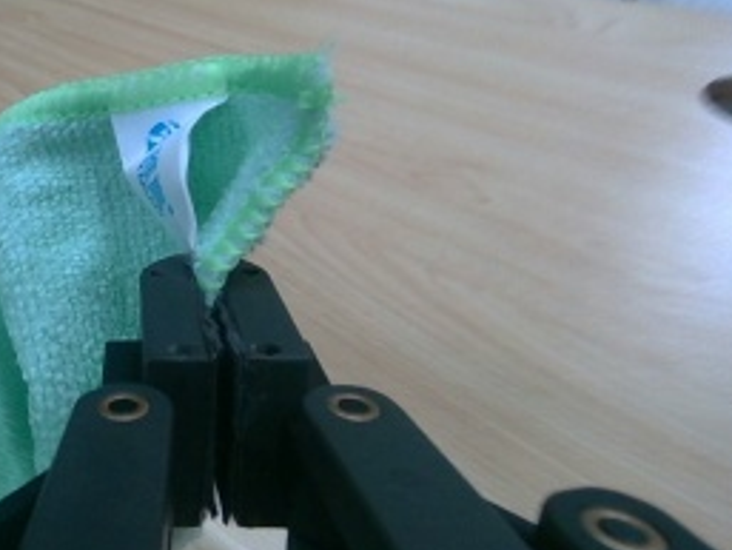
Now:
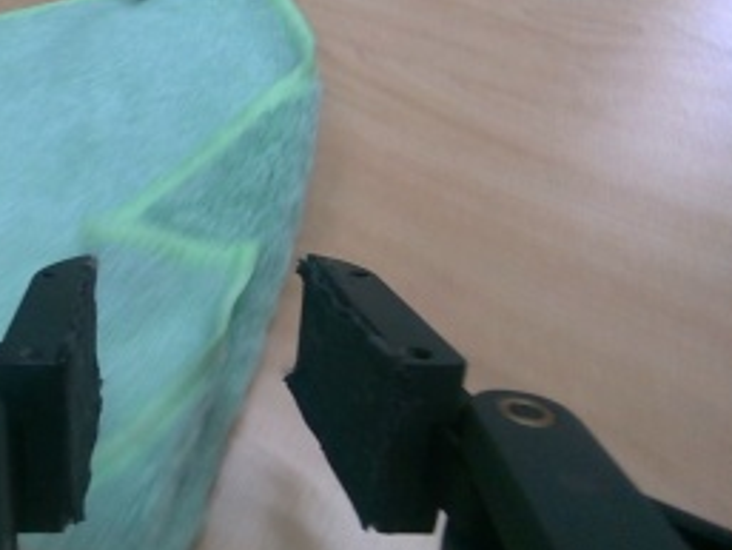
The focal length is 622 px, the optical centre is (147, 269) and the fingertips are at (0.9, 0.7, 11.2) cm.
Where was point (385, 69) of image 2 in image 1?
[452, 292]
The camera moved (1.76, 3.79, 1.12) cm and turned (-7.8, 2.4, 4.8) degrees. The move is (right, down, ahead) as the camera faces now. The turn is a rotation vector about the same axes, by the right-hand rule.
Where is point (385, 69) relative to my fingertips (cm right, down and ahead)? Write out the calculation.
Same point in image 1: (452, 292)
Lens distortion: small
Corrected for the turn = (452, 292) rotated by (7.8, -2.4, -4.8) degrees = (420, 183)
Parallax in y = 183 - 69 = 114 px
Pixels from centre = 183 - 269 = -86 px
Depth = (focal length × move down - pixels from centre × move ahead) / parallax = (622 × 3.79 - (-86) × 1.12) / 114 = (2357.38 - (-96.32)) / 114 = 2453.7 / 114 = 21.5 cm
Right of the camera = (x - centre x) × depth / focal length = (385 - 147) × 21.5 / 622 = 8.2 cm
Down from the camera = (y - centre y) × depth / focal length = (69 - 269) × 21.5 / 622 = -6.9 cm
From the fingertips = (right, down, depth) - fingertips = (8.2, -6.9, 21.5) - (0.9, 0.7, 11.2) = (7.3, -7.6, 10.3) cm
If I closed now, would that point be between the fingertips? no
